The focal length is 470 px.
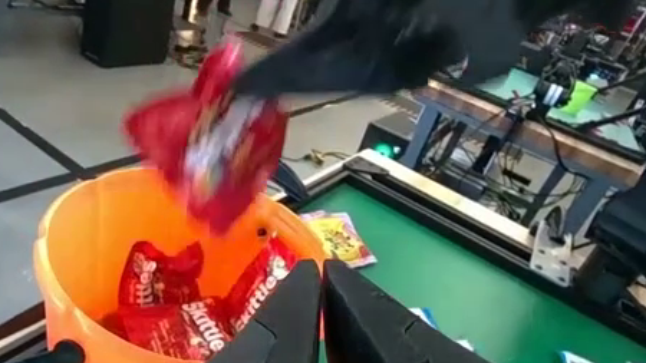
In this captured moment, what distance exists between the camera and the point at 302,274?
9.5 centimetres

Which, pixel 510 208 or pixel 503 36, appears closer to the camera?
pixel 503 36

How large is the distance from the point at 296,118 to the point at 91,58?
1549 millimetres

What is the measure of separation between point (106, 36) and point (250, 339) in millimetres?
3534

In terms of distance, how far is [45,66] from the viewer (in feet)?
9.565

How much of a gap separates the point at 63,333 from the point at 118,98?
9.704 ft

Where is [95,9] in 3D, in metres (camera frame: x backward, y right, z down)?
(-3.097, -1.563, -1.183)

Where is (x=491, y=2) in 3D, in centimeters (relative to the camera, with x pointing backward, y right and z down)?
(-17.0, 5.8, -6.2)

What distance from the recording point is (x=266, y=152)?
9.40 inches

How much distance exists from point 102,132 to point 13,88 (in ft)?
2.174

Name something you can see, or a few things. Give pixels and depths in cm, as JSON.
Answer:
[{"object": "red packet", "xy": [210, 134], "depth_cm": 22.5}, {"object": "open bucket", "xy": [78, 277], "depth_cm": 29.8}]

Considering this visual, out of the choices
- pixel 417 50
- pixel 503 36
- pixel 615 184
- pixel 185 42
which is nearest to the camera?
pixel 503 36

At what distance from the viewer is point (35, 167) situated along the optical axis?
1945 millimetres

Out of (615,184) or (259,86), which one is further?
(615,184)

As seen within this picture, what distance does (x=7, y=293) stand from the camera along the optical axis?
132.3 centimetres

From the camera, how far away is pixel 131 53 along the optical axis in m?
3.329

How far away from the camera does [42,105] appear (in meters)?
2.461

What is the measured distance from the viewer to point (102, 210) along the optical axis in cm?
30.0
